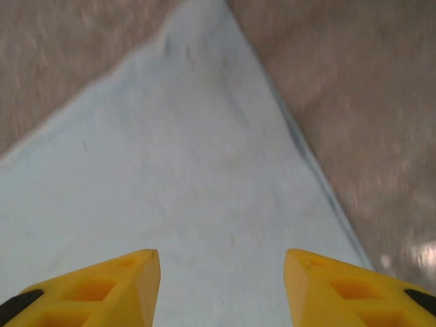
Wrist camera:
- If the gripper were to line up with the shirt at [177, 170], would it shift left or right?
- left
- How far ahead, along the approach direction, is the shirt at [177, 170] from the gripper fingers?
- 9.0 centimetres
